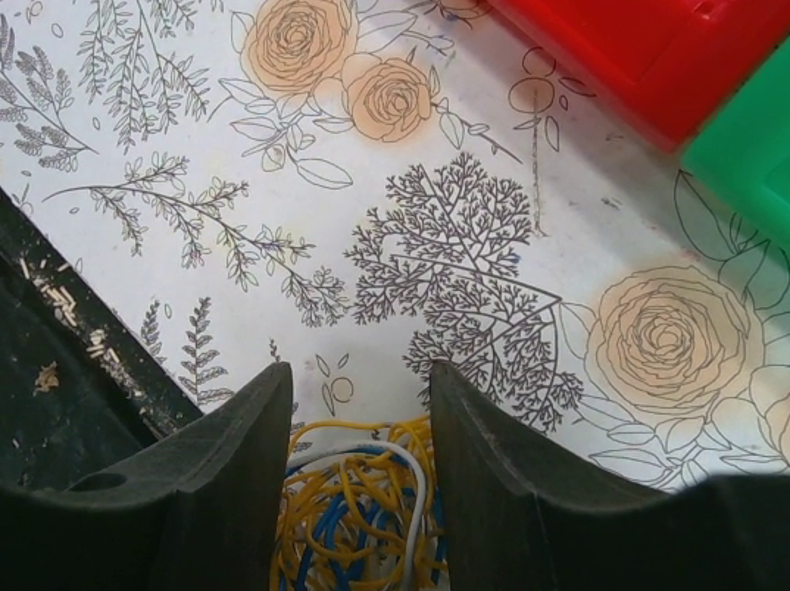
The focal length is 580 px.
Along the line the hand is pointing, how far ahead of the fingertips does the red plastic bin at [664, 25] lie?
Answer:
Something like 38 millimeters.
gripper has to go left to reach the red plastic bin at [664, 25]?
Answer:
No
